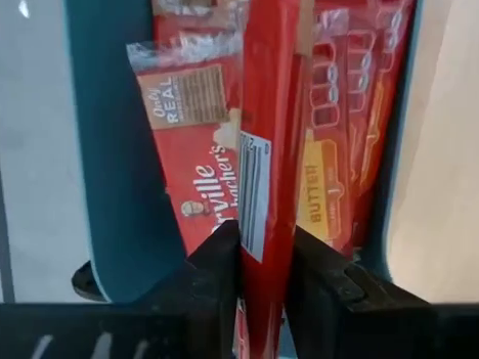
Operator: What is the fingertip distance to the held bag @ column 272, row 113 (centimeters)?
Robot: Approx. 5.0 centimeters
